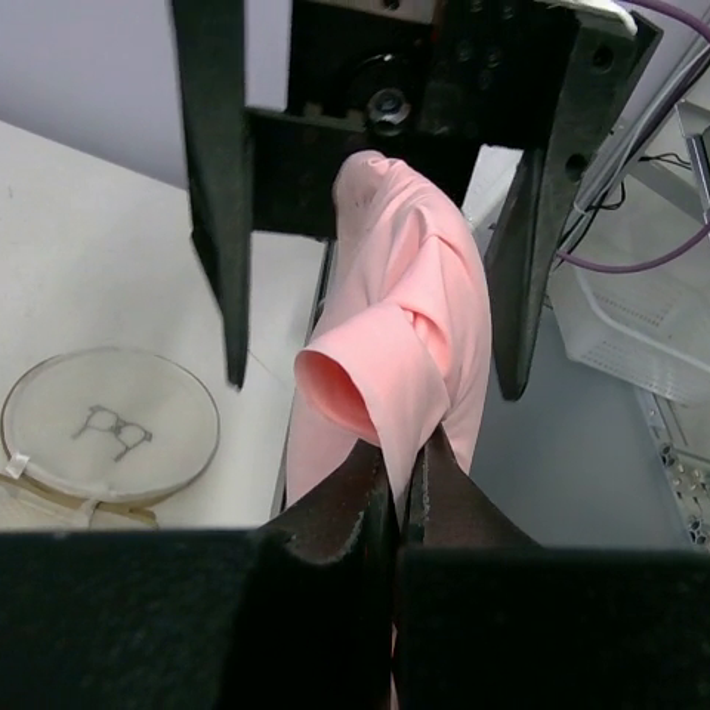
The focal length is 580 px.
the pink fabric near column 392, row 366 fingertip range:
38 millimetres
